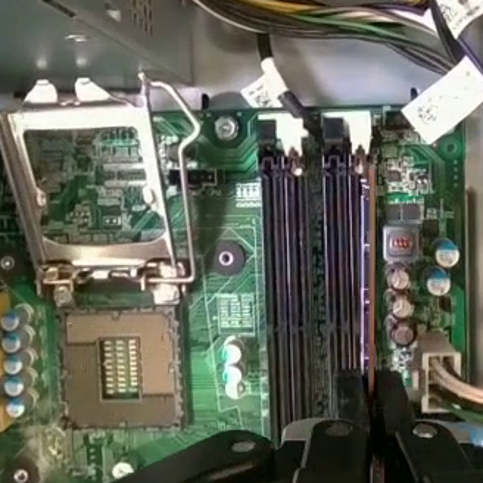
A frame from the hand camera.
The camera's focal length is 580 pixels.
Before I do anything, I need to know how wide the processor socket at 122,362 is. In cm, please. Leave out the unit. 3.9
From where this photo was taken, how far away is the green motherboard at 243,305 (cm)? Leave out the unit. 19.7
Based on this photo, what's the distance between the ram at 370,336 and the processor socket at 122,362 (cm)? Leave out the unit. 8.5
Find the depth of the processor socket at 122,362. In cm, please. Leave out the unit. 19.8
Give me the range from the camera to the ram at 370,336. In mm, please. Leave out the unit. 188
